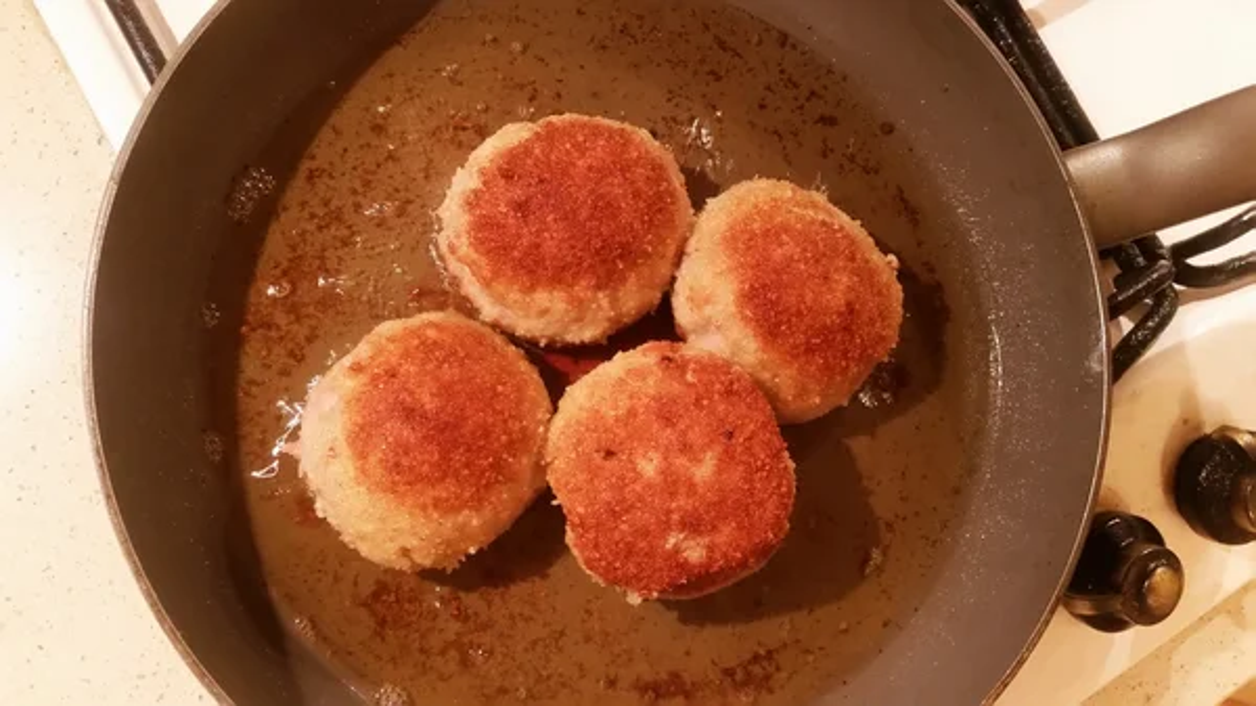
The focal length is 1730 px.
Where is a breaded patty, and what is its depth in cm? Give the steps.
Pixel: (425, 440)
Opposite edges: (346, 543), (503, 338)
Span in pixels = √((503 - 346)² + (543 - 338)²) = 258 px
True span ≈ 7.4 cm
Distance from the camera = focal length × true span / span in pixels = 1730 × 7.4 / 258 = 49.6 cm
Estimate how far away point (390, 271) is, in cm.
52.9
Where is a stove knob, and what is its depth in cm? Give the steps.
Pixel: (1219, 484)
Opposite edges: (1219, 428), (1221, 541)
Span in pixels = √((1221 - 1219)² + (541 - 428)²) = 113 px
True span ≈ 3.5 cm
Distance from the camera = focal length × true span / span in pixels = 1730 × 3.5 / 113 = 53.6 cm
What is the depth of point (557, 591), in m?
0.53
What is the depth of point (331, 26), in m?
0.53
